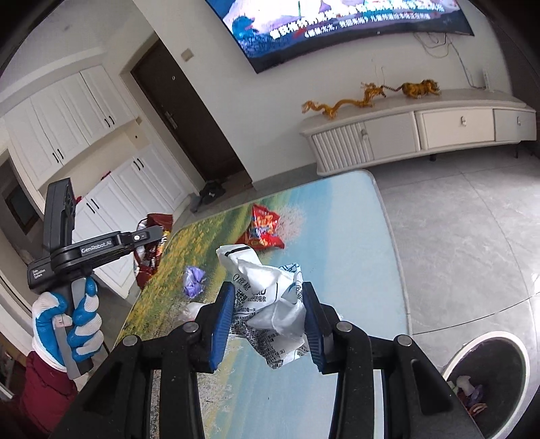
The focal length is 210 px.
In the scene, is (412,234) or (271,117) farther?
(271,117)

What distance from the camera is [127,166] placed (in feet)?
5.71

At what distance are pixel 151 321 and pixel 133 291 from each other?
1.69 meters

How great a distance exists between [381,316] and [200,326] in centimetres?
18.5

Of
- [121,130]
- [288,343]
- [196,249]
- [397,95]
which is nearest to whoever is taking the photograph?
[288,343]

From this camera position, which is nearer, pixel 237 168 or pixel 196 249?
pixel 196 249

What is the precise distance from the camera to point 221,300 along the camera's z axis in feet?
0.33

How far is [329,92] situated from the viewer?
98.3 centimetres

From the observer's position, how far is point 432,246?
62.1 cm

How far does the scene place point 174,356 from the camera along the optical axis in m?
0.06

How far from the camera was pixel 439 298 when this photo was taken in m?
0.48

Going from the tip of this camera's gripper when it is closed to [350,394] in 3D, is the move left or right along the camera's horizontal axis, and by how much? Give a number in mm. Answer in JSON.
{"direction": "right", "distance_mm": 23}

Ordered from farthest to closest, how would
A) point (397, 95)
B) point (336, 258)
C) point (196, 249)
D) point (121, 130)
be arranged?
point (121, 130) → point (397, 95) → point (196, 249) → point (336, 258)

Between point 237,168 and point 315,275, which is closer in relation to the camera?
point 315,275

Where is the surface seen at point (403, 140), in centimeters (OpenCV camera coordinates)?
(71.4, -49.5, 83.4)

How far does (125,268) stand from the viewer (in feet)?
5.36

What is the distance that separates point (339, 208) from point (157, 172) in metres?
2.31

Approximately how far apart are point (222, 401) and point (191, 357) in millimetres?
196

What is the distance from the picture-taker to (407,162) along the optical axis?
102.2 cm

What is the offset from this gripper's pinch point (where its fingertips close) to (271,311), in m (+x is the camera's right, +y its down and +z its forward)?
(0.001, 0.004, -0.025)

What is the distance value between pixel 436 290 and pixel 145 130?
2839 millimetres

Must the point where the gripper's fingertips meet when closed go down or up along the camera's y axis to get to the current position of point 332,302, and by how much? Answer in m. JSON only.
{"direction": "down", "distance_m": 0.042}

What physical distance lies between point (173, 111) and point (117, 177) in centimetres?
99.8

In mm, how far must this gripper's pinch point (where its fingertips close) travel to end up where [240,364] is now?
154

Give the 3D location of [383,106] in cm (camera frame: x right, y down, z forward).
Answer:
(60.2, -66.7, 79.8)

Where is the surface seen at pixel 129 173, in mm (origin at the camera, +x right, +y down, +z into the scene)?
(-1434, -638, 1753)

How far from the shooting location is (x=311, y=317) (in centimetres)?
9.2
